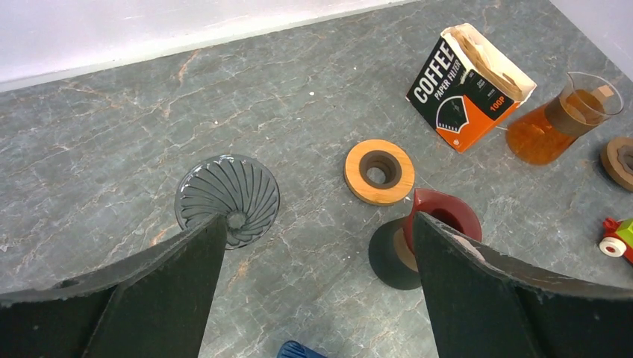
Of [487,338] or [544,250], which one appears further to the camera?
[544,250]

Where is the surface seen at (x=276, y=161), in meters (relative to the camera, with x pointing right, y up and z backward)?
(-0.065, 0.027, -0.465)

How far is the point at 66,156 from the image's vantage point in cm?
42.6

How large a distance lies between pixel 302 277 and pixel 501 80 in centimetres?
35.7

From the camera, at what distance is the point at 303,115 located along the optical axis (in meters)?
0.505

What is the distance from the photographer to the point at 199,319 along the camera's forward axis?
0.383 feet

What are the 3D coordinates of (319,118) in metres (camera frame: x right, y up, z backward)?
(-0.003, 0.096, -0.506)

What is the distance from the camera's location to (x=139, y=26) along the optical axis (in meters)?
0.490

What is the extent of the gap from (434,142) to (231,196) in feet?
1.072

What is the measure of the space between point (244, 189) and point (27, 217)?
0.266 metres

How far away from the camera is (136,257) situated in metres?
0.093

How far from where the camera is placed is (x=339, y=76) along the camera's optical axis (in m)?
0.549

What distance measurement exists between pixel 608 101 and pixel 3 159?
2.653 feet

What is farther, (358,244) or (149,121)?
(149,121)

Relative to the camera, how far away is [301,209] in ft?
1.442

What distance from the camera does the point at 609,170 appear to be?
517mm

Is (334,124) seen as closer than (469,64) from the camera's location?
No
